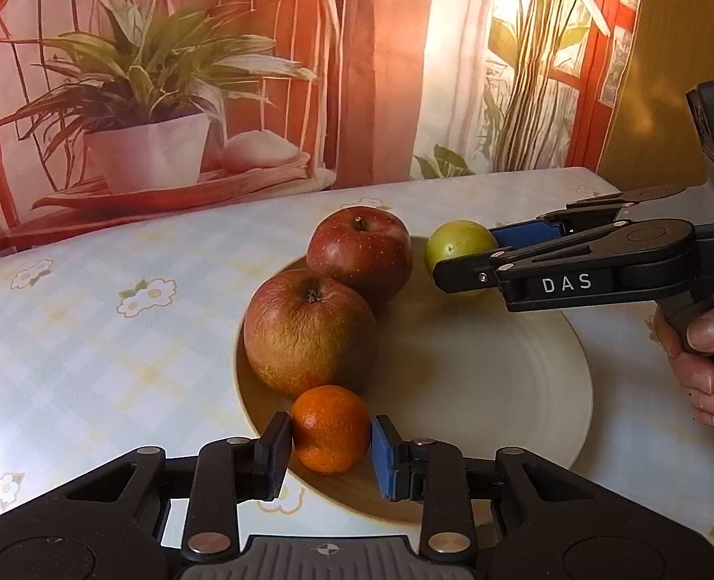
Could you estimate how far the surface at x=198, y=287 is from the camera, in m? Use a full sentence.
From the lens, the surface at x=198, y=287 is about 0.269 m away.
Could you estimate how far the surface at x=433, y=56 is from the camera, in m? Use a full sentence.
From the lens, the surface at x=433, y=56 is about 0.434 m away.
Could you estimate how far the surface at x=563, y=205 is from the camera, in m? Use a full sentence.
From the lens, the surface at x=563, y=205 is about 0.410 m away.
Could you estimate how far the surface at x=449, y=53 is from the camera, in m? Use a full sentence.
From the lens, the surface at x=449, y=53 is about 0.437 m away.
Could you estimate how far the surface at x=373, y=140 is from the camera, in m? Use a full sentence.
From the lens, the surface at x=373, y=140 is about 0.491 m away.
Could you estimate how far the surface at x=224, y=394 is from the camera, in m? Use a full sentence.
From the lens, the surface at x=224, y=394 is about 0.206 m away.
